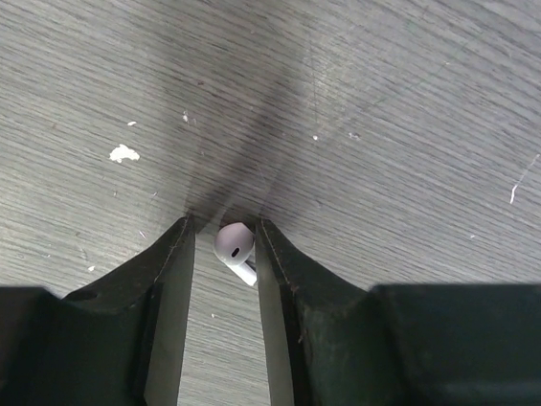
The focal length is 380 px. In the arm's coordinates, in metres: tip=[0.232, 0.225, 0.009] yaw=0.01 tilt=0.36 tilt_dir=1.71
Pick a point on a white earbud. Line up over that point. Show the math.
White earbud: pixel (235, 243)
Going straight down, the gripper lands at: (223, 225)
Gap right in the picture ≈ 0.004 m
Gap up in the picture ≈ -0.006 m
Picture right, in the arm's axes = (cos(yaw), sin(yaw)) = (cos(0.01), sin(0.01)) = (1.000, 0.010)
Picture up, in the arm's axes = (-sin(yaw), cos(yaw)) = (-0.010, 1.000)
Move = gap right * picture right + gap up * picture up = 0.004 * (1.000, 0.010) + (-0.006) * (-0.010, 1.000) = (0.004, -0.006) m
Goal = tip + move = (0.232, 0.225) + (0.004, -0.006) = (0.236, 0.219) m
Length of the move = sqrt(0.004^2 + (-0.006)^2) = 0.007 m
Lined up before moving (within 0.02 m)? 0.007 < 0.02, so yes
